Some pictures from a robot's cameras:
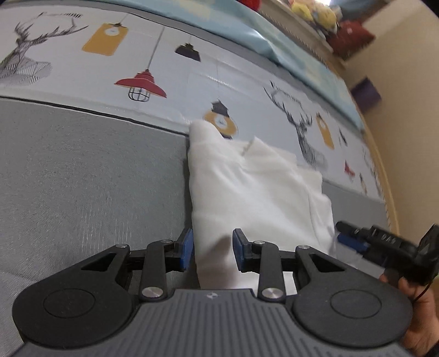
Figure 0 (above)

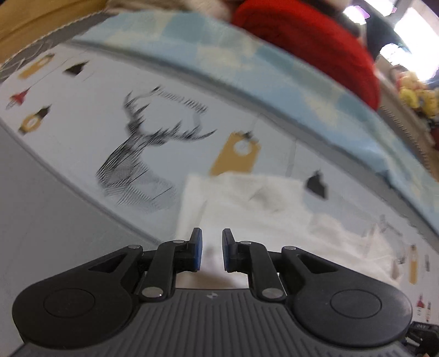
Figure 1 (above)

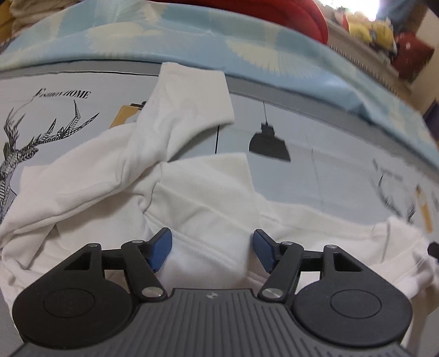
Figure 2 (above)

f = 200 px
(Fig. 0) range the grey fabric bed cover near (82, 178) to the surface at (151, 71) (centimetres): 21.2
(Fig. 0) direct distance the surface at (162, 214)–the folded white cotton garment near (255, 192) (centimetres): 10.7
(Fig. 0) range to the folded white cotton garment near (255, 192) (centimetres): 23.0
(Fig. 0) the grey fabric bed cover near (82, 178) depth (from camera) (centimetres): 18.5
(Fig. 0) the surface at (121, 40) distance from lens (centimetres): 28.3
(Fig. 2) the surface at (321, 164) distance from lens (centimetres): 26.6
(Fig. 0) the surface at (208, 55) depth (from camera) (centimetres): 39.9
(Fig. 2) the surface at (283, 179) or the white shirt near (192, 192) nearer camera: white shirt near (192, 192)
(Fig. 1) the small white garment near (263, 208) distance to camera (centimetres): 31.2
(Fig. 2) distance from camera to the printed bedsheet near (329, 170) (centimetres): 26.4
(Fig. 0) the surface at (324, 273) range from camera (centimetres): 6.6
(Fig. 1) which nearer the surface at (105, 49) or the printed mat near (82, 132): printed mat near (82, 132)
